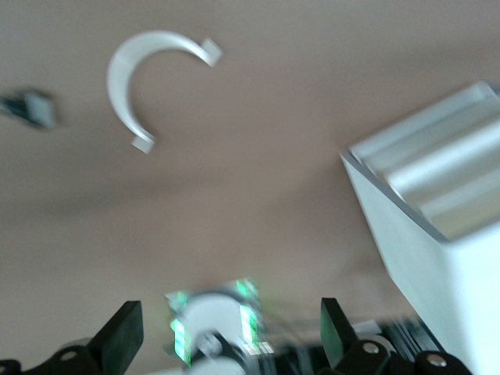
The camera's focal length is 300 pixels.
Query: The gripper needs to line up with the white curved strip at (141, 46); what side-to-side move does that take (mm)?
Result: 147 millimetres to the left
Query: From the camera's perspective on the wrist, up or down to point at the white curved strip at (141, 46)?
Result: up
